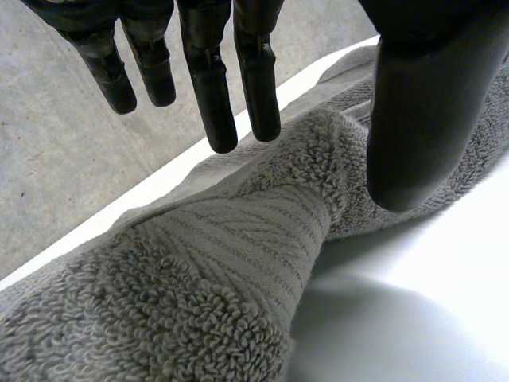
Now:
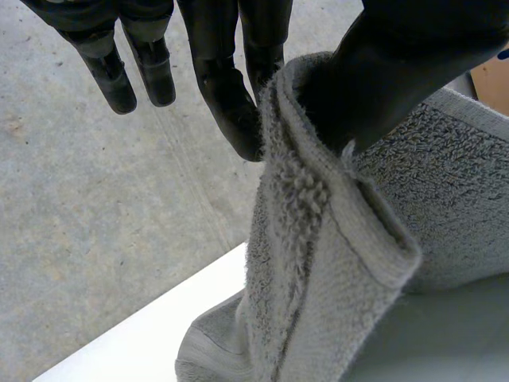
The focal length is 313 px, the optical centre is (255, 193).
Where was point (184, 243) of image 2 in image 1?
[97, 168]
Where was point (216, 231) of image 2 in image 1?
[134, 154]
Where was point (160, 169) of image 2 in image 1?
[52, 84]
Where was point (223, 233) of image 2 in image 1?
[143, 155]
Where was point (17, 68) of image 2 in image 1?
out of view
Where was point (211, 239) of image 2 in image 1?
[130, 162]
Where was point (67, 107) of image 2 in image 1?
out of view
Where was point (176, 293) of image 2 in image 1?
[94, 220]
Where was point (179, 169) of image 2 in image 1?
[77, 83]
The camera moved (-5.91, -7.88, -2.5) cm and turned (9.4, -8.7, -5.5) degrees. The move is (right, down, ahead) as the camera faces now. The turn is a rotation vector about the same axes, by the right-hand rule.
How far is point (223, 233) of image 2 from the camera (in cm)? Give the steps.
In image 1: (143, 155)
Lens distortion: small
Without the rotation = (143, 155) rotated by (-9.4, 8.7, 5.5) degrees = (196, 199)
Parallax in y = 199 - 233 = -34 px
Pixels from centre = 199 - 193 = 6 px
Depth = (focal length * move down - pixels from centre * move ahead) / parallax = (313 * (-7.88) - 6 * (-2.5)) / (-34) = (-2466.44 - (-15)) / (-34) = -2451.44 / (-34) = 72.1 cm
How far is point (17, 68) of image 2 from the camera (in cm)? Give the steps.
In image 1: out of view, so can't triangulate
Depth ~ 55.1 cm
